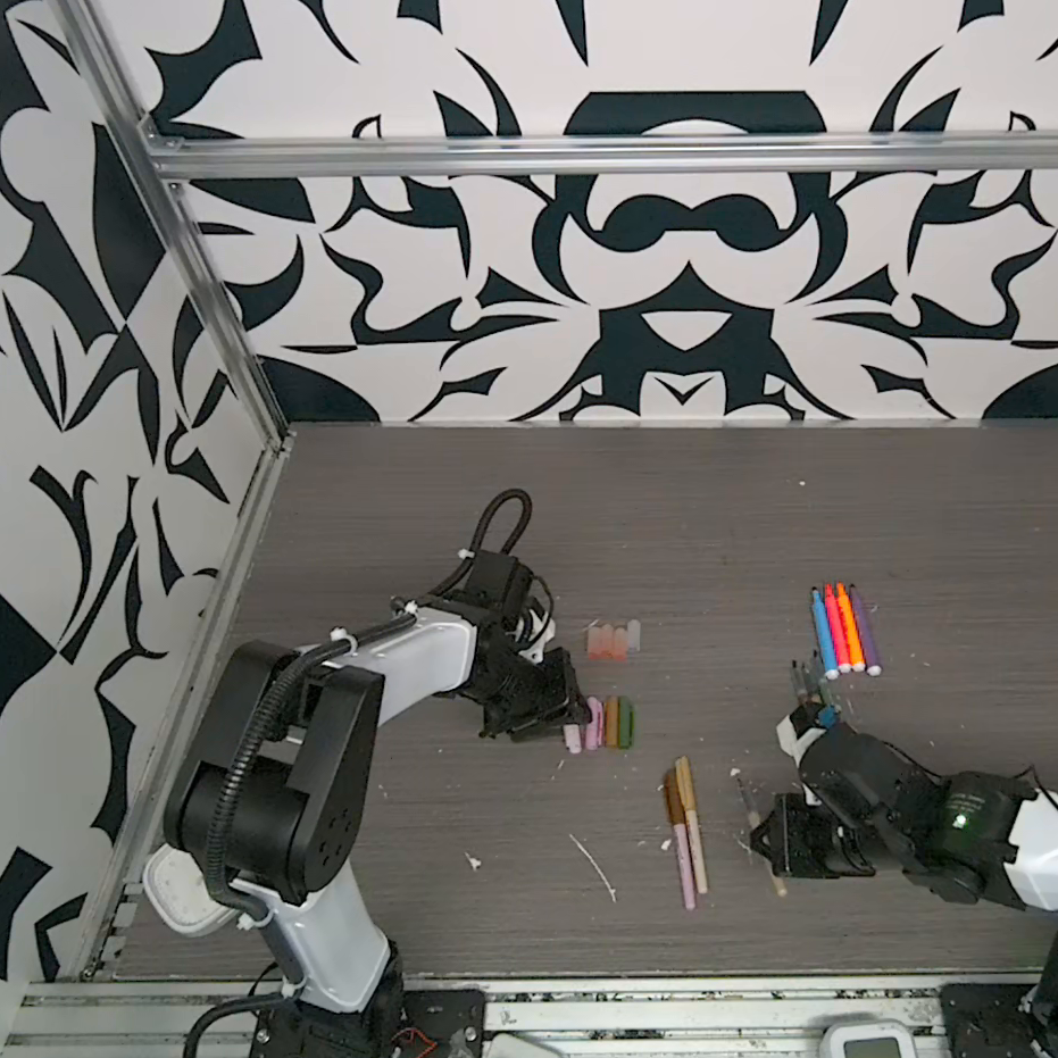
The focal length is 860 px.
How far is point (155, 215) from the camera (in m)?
0.984
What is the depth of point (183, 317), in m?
1.055
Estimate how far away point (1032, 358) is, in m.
1.194
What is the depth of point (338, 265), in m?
1.074
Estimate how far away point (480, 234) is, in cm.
105.1
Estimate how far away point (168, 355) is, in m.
1.030
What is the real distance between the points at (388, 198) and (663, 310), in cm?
36.2
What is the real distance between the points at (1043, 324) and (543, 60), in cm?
71.9
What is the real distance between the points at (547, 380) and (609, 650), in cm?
42.7
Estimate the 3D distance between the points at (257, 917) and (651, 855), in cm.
42.6
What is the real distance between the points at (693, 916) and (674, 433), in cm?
65.6
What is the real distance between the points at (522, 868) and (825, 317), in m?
0.767
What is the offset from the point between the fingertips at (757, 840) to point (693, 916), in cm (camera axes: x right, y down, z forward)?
-6.0, 7.5, 0.7
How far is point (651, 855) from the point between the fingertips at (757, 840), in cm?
11.3
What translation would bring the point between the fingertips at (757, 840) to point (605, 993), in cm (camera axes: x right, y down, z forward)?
-14.2, 12.9, -2.8
